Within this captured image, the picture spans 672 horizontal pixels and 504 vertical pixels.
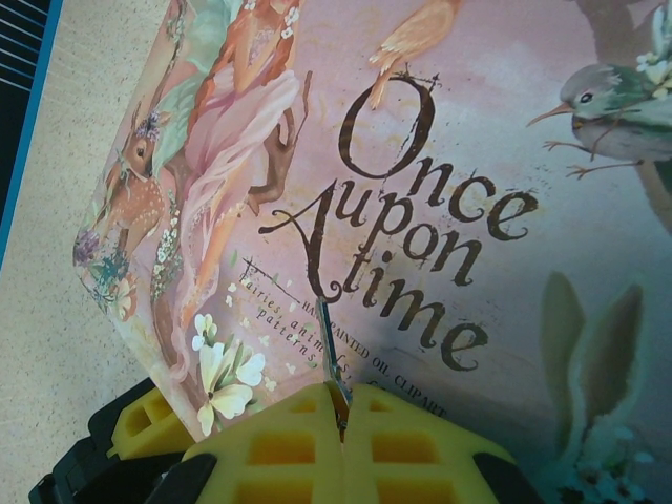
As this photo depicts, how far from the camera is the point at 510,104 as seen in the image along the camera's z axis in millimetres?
84

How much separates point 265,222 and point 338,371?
0.048m

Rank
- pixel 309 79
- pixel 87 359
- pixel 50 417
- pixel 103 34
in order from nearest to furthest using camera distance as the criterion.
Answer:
pixel 309 79 → pixel 87 359 → pixel 50 417 → pixel 103 34

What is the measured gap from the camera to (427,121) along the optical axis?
0.308 ft

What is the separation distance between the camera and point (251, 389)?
0.379 ft

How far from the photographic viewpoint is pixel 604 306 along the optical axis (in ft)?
0.230

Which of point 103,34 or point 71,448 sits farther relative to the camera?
point 103,34

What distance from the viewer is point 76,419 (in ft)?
1.131

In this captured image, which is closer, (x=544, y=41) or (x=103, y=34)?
(x=544, y=41)

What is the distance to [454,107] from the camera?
0.091m

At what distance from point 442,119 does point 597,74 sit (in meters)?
0.030

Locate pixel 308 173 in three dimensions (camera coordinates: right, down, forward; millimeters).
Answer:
(-8, -23, 113)

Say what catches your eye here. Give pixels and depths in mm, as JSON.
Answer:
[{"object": "key", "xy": [329, 352], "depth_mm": 100}]

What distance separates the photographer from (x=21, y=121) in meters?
0.573

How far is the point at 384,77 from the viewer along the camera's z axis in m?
0.104

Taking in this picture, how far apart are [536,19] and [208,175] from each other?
4.06 inches

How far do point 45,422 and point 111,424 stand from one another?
28.4cm

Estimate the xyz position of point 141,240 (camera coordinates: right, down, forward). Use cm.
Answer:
(-7.7, -0.6, 16.0)
